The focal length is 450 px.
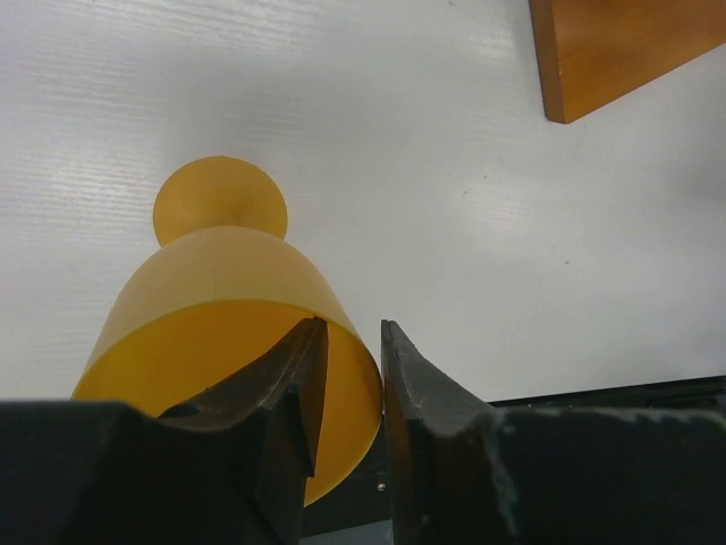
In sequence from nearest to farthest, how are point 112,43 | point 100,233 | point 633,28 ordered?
point 112,43 → point 100,233 → point 633,28

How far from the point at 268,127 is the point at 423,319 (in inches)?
7.22

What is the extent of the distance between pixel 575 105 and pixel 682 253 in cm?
22.5

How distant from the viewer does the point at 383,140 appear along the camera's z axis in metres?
0.274

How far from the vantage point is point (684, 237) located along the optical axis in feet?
1.327

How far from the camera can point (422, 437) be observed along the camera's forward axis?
0.057 m

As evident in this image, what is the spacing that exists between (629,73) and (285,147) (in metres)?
0.228

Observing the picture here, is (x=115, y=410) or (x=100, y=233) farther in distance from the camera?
(x=100, y=233)

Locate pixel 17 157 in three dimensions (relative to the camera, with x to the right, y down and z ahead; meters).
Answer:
(-0.174, -0.060, 0.219)

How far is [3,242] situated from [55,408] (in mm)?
263

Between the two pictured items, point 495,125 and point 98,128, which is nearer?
point 98,128

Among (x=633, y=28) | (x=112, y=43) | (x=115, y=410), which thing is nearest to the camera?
(x=115, y=410)

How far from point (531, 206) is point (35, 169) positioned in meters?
0.311

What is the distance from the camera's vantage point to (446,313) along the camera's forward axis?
0.353 m

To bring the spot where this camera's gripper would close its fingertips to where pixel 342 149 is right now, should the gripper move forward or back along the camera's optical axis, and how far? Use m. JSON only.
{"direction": "forward", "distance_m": 0.119}

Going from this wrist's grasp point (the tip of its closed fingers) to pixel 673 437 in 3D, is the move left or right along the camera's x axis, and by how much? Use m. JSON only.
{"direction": "right", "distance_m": 0.028}

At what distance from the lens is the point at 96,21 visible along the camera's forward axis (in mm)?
205

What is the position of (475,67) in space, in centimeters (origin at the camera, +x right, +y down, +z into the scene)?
(6.6, -12.9, 27.1)

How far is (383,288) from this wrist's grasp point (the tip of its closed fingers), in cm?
17.6

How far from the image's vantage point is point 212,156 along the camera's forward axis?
0.247 m

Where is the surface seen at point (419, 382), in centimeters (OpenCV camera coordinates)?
(1.1, 2.2, 9.2)

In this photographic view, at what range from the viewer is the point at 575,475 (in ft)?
0.104

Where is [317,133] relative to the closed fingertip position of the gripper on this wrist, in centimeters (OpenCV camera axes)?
(-2.5, -10.0, 11.0)

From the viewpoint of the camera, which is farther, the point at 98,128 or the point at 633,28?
the point at 633,28

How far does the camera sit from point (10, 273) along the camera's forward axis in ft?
0.792

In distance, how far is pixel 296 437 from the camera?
0.099m

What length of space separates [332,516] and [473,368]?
19.3 centimetres
